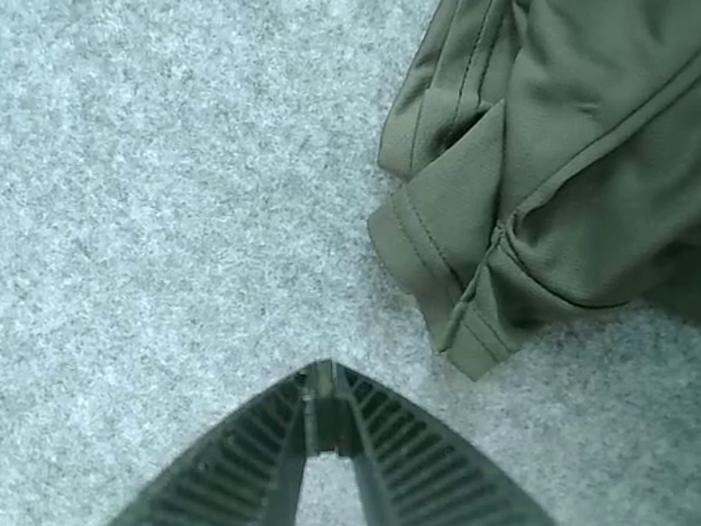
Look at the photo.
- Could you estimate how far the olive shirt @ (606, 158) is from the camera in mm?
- 181mm
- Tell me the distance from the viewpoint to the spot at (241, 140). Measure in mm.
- 226mm
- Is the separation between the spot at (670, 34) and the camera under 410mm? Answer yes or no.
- yes
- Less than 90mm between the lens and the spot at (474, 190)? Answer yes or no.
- no
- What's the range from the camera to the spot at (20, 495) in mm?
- 242mm
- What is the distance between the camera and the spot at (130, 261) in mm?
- 232mm
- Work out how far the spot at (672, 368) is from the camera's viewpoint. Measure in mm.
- 217mm
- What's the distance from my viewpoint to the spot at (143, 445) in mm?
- 237mm
